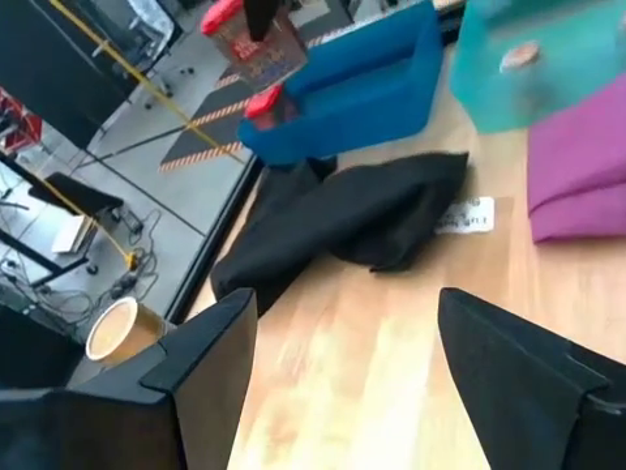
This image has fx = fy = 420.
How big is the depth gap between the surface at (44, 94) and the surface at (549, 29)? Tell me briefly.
Relative to the surface at (549, 29), the surface at (44, 94) is further back by 4.0 m.

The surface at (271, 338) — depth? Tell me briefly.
Relative to the camera, the surface at (271, 338) sits at a depth of 0.4 m.

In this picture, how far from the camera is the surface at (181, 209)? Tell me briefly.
The surface at (181, 209) lies at roughly 2.7 m from the camera.

